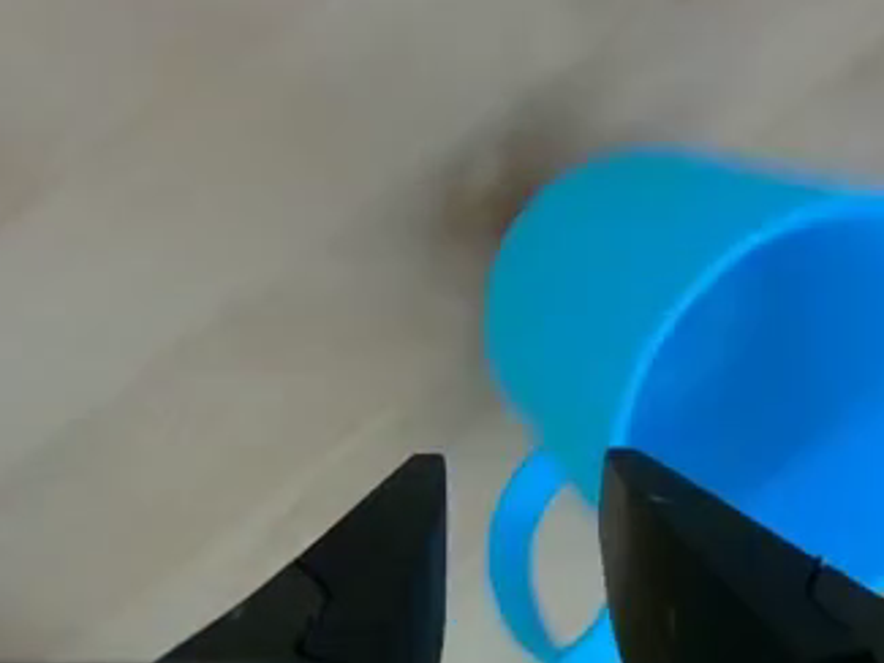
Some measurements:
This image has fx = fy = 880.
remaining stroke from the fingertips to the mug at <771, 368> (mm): 113
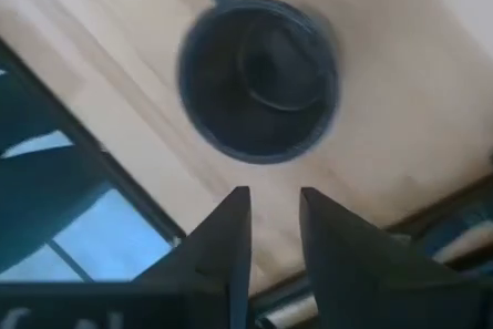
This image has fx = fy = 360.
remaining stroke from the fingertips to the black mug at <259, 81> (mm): 209
